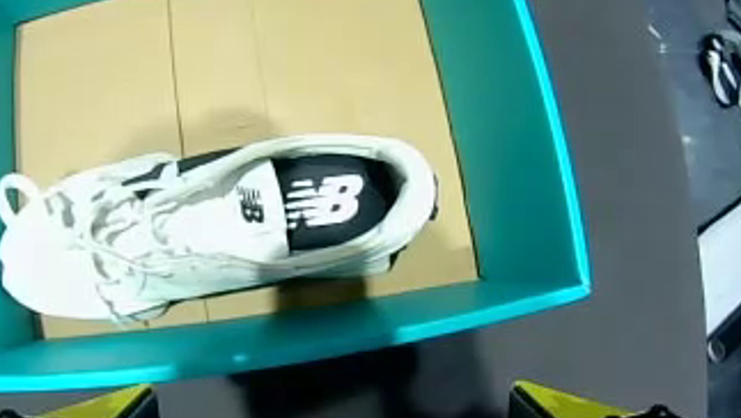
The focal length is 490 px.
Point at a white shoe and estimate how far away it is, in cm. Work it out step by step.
Position in the image: (221, 214)
Endpoints: (208, 155), (226, 292)
Size in the image = sqrt((226 - 208)^2 + (292 - 155)^2) = 138 px
Real size ≈ 7.6 cm
Depth = focal length * real size / size in the image = 490 * 7.6 / 138 = 27.0 cm
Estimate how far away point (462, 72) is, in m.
0.339
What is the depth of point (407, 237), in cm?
25.7
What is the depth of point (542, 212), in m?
0.266
